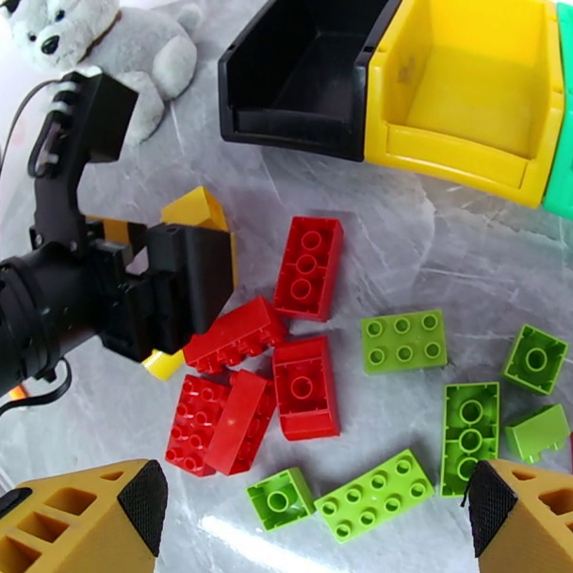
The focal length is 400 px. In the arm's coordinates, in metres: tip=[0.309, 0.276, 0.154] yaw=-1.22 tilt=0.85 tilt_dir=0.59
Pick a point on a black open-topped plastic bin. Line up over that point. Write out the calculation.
Black open-topped plastic bin: at (294, 70)
Where the gripper would land: (384, 449)
Offset right in the picture ~ -0.055 m
Offset up in the picture ~ 0.320 m
Picture right, in the arm's axes = (cos(yaw), sin(yaw)) = (cos(-1.22), sin(-1.22)) = (0.344, -0.939)
Picture up, in the arm's axes = (-sin(yaw), cos(yaw)) = (0.939, 0.344)
Move = offset right * picture right + offset up * picture up = -0.055 * (0.344, -0.939) + 0.320 * (0.939, 0.344) = (0.282, 0.162) m
Goal = tip + move = (0.309, 0.276) + (0.282, 0.162) = (0.591, 0.438) m
Length of the move = sqrt(0.282**2 + 0.162**2) = 0.325 m
Lined up before the move (within 0.02 m)? 0.325 >= 0.02, so no
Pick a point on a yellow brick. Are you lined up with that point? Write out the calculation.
Yellow brick: at (197, 209)
Where the gripper would land: (384, 449)
Offset right in the picture ~ -0.119 m
Offset up in the picture ~ 0.162 m
Picture right, in the arm's axes = (cos(yaw), sin(yaw)) = (cos(-1.22), sin(-1.22)) = (0.344, -0.939)
Picture up, in the arm's axes = (-sin(yaw), cos(yaw)) = (0.939, 0.344)
Move = offset right * picture right + offset up * picture up = -0.119 * (0.344, -0.939) + 0.162 * (0.939, 0.344) = (0.111, 0.167) m
Goal = tip + move = (0.309, 0.276) + (0.111, 0.167) = (0.420, 0.443) m
Length of the move = sqrt(0.111**2 + 0.167**2) = 0.201 m
Lined up (within 0.02 m)? 0.201 >= 0.02, so no
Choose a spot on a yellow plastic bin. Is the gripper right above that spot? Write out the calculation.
Yellow plastic bin: at (464, 96)
Where the gripper would land: (384, 449)
Offset right in the picture ~ 0.088 m
Offset up in the picture ~ 0.255 m
Picture right, in the arm's axes = (cos(yaw), sin(yaw)) = (cos(-1.22), sin(-1.22)) = (0.344, -0.939)
Picture up, in the arm's axes = (-sin(yaw), cos(yaw)) = (0.939, 0.344)
Move = offset right * picture right + offset up * picture up = 0.088 * (0.344, -0.939) + 0.255 * (0.939, 0.344) = (0.270, 0.005) m
Goal = tip + move = (0.309, 0.276) + (0.270, 0.005) = (0.579, 0.281) m
Length of the move = sqrt(0.270**2 + 0.005**2) = 0.270 m
Lined up (within 0.02 m)? 0.270 >= 0.02, so no
